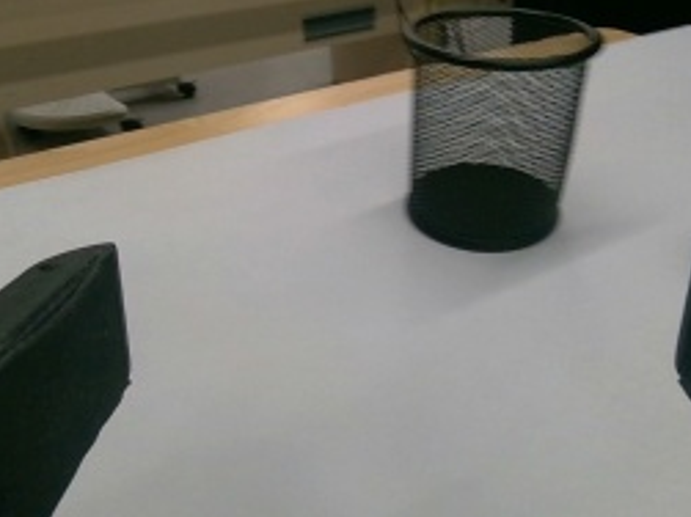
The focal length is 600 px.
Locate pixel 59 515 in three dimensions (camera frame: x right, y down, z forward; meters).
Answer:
(-0.091, 0.081, 0.190)

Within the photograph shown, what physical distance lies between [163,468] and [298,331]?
7.8 cm

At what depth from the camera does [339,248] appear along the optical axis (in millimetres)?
305

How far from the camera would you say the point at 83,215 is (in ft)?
1.103

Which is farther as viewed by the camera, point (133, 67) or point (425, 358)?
point (133, 67)

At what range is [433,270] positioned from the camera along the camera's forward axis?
0.942 feet

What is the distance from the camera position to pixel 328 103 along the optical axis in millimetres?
512

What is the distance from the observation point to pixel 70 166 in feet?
1.422

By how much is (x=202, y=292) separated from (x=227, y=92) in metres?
1.976

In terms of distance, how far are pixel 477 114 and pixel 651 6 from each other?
1495 millimetres

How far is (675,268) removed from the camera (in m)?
0.283

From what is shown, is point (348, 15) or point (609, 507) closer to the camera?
point (609, 507)

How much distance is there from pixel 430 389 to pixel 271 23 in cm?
138.6

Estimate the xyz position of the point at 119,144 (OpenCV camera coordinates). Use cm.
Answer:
(-17.8, -9.0, 46.1)

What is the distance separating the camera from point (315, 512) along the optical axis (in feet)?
0.619

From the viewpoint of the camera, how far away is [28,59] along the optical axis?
123.7 cm

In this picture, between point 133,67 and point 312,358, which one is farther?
point 133,67
